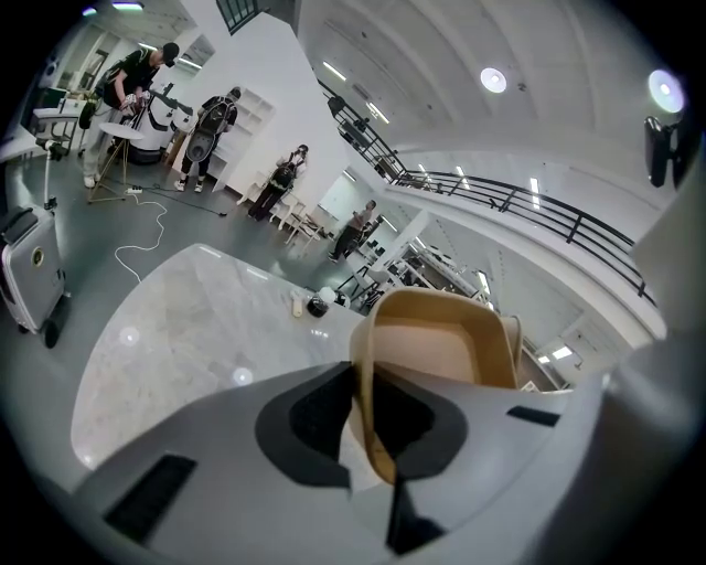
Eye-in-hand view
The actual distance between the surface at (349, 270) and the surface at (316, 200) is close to 1.81 m.
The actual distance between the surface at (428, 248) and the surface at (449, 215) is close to 0.79 m.
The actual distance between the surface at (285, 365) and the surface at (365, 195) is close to 5.74 m.
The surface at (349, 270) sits 4.08 m from the camera.
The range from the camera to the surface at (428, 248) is 3.21 m.
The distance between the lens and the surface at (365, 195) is 5.18 m.
